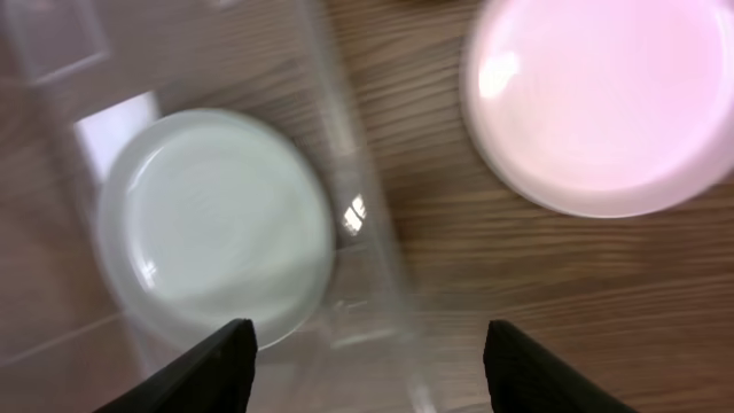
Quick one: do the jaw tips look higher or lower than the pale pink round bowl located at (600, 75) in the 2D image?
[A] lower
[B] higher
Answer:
A
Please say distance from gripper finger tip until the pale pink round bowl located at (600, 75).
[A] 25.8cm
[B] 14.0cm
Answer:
A
